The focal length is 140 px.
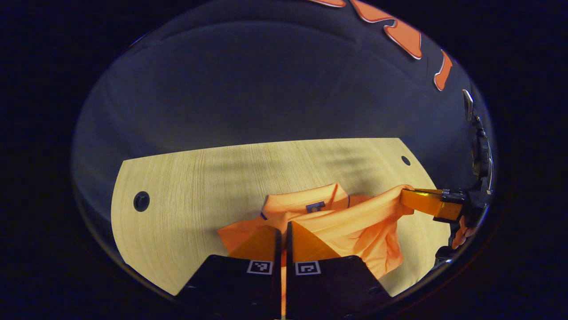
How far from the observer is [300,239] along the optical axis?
0.10 meters

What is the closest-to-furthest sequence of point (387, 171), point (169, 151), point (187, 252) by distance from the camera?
point (187, 252) < point (169, 151) < point (387, 171)

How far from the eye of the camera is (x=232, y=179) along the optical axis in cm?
30.4

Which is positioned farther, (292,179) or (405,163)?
(405,163)

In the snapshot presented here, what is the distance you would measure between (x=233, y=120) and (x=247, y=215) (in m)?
0.22

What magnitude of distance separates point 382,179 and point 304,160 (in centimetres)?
27.4

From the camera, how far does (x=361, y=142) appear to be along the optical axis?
0.44m

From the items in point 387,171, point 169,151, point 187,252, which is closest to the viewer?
point 187,252

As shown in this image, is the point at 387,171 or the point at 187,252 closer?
the point at 187,252

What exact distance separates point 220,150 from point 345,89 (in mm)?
335

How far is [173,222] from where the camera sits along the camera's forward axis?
23.2 cm

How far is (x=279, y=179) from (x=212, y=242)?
221mm

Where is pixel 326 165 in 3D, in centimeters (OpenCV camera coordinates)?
(11.2, 0.5, 35.9)

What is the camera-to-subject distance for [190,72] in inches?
5.57

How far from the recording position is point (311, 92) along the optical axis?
24.2cm

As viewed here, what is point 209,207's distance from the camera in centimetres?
26.6

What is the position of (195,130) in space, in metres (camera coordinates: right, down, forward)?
(-0.194, -0.081, 0.259)

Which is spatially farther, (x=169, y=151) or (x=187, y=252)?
(x=169, y=151)

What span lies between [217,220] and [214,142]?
202 mm

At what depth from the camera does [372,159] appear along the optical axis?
0.41m

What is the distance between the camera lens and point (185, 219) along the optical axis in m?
0.24

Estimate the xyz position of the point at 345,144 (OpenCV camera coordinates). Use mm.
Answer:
(195, -69, 416)

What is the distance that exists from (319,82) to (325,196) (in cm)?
26.9
